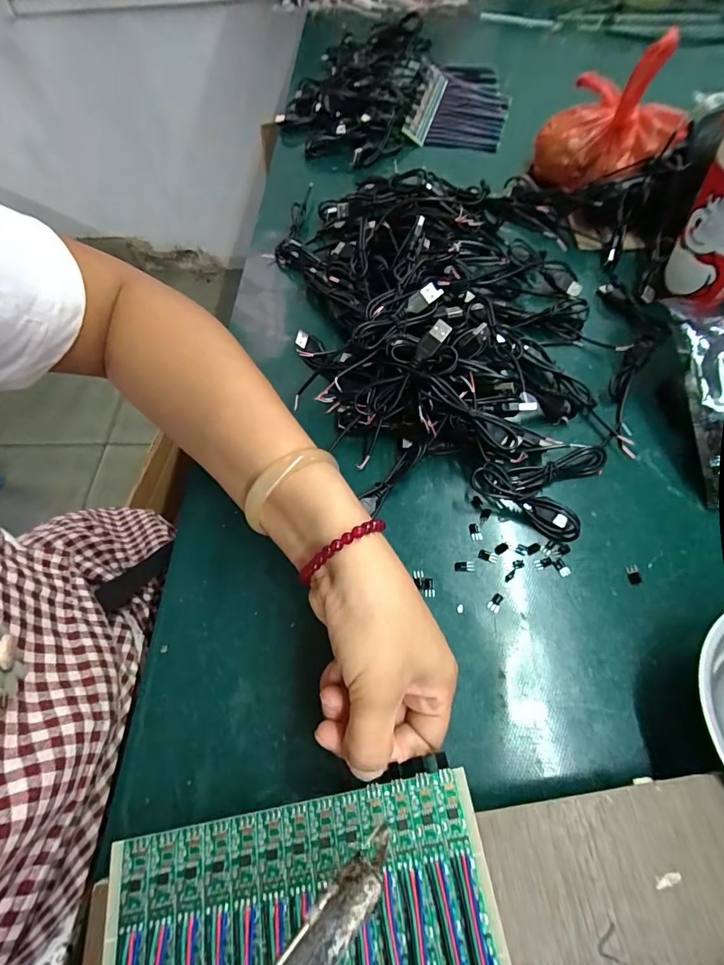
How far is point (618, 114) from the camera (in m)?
0.391
